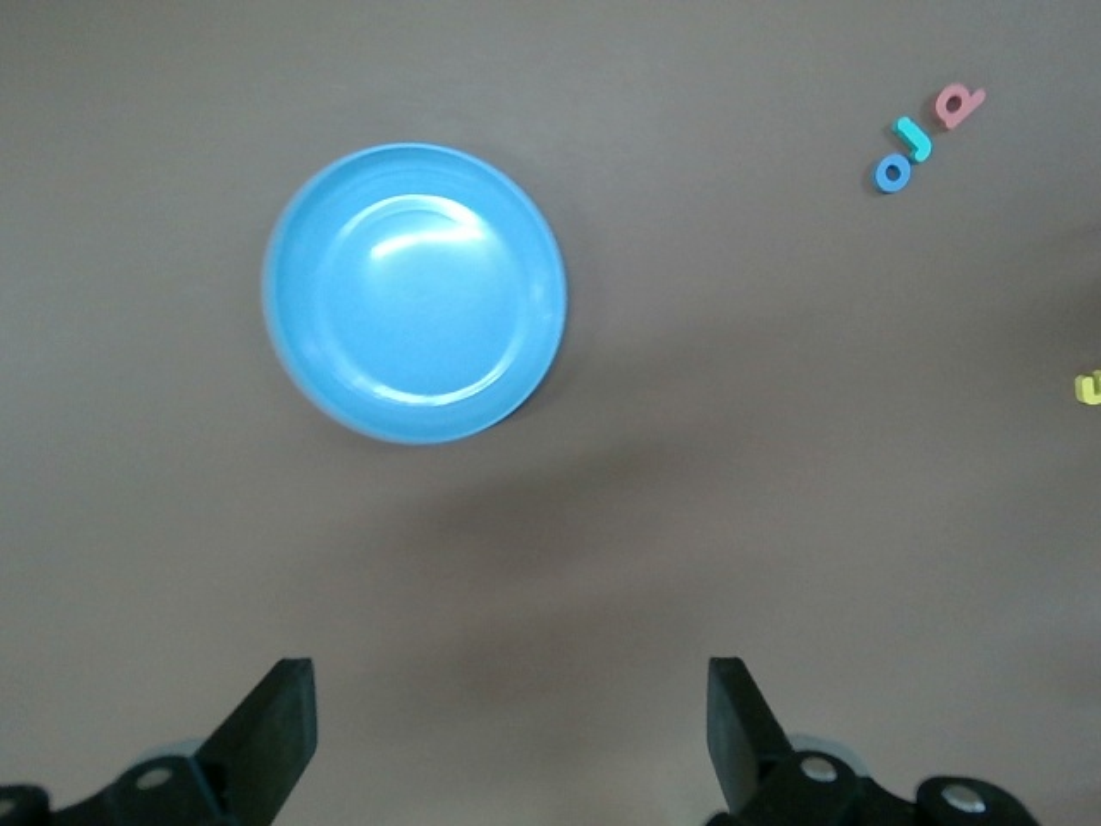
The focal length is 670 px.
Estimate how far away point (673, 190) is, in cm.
46.1
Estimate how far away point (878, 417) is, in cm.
50.4
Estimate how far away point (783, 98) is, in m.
0.452
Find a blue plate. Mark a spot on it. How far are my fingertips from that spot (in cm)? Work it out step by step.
Where the fingertips would meet: pixel (514, 672), depth ≈ 16.4 cm
Blue plate: pixel (415, 276), depth ≈ 45.7 cm
Ahead = object depth − fingertip depth = 45.7 − 16.4 = 29.3 cm
Right of the fingertips ≈ -8.6 cm
Down from the fingertips ≈ -16.1 cm
Total distance = √(ahead² + right² + down²) = √(29.3² + (-8.6)² + (-16.1)²) = 34.5 cm
